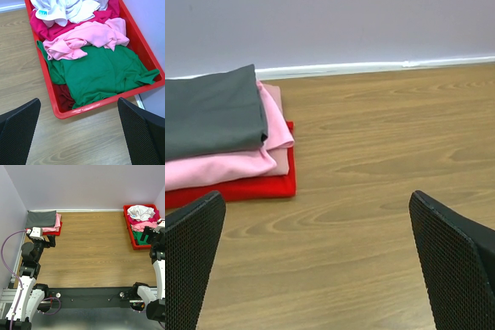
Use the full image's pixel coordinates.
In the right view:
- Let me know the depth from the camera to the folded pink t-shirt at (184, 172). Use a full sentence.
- The folded pink t-shirt at (184, 172) is at a depth of 40.7 cm.
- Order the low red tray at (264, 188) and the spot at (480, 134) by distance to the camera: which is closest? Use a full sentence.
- For the low red tray at (264, 188) versus the spot at (480, 134), closer to the camera is the low red tray at (264, 188).
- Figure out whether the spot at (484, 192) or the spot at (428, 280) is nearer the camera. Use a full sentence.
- Of the spot at (428, 280) and the spot at (484, 192), the one in front from the camera's view is the spot at (428, 280).
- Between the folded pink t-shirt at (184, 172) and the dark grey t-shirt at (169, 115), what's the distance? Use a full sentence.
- Measured in 3D, the distance from the folded pink t-shirt at (184, 172) to the dark grey t-shirt at (169, 115) is 9.8 cm.
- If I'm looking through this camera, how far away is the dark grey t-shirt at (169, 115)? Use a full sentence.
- In this image, the depth of the dark grey t-shirt at (169, 115) is roughly 45.2 cm.
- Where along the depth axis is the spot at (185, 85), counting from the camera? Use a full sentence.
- The z-distance from the camera to the spot at (185, 85) is 51.8 cm.
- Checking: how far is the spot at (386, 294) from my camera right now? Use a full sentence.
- Along the camera's viewing axis, the spot at (386, 294) is 40.1 cm out.
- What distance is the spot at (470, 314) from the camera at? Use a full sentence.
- The distance between the camera and the spot at (470, 314) comes out to 8.9 cm.
